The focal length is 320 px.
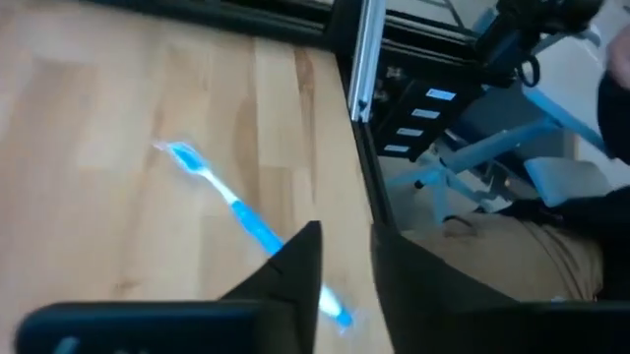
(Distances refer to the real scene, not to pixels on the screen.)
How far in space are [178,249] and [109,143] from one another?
0.337 ft

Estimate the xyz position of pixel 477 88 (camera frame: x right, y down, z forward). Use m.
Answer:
(0.234, -0.135, 0.463)

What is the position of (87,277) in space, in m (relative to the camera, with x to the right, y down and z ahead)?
(-0.140, 0.060, 0.192)

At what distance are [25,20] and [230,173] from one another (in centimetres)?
23.1

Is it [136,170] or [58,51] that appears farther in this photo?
[58,51]

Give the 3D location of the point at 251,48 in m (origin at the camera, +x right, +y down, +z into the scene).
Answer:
(-0.073, -0.145, 0.351)

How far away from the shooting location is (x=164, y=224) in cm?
22.3

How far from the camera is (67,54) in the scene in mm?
273

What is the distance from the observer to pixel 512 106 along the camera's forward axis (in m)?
0.81

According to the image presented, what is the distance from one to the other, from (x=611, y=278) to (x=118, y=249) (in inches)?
24.14

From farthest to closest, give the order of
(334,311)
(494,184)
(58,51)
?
1. (494,184)
2. (58,51)
3. (334,311)

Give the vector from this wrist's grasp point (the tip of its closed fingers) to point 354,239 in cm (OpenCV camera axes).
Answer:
(2.0, 3.0, 15.4)

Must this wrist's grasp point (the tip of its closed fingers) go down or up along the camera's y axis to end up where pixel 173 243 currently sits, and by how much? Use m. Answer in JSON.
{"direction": "down", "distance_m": 0.025}

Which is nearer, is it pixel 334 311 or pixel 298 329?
pixel 298 329

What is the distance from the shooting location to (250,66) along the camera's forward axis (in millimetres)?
335

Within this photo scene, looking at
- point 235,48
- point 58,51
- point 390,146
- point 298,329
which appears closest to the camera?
point 298,329

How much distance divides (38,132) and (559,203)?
66.7 cm

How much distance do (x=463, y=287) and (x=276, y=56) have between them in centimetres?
34.3

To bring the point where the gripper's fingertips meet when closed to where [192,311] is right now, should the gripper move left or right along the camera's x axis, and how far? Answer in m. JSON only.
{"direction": "left", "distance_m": 0.024}

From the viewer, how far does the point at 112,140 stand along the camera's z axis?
0.24 m

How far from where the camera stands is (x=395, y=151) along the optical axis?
55.8cm

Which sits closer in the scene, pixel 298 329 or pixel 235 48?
pixel 298 329

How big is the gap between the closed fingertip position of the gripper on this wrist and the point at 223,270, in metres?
0.14

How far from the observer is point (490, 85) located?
466 mm

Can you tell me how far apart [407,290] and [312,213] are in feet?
0.63

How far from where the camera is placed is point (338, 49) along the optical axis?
37.3 centimetres

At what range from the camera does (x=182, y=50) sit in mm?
317
